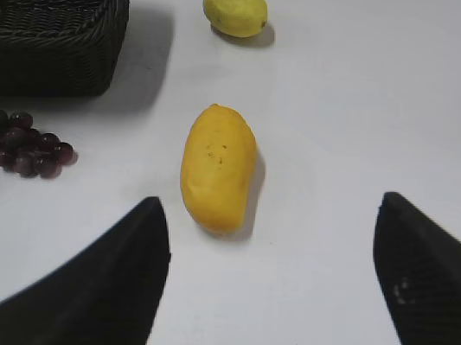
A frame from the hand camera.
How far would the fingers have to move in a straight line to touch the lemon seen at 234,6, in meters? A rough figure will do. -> around 0.39 meters
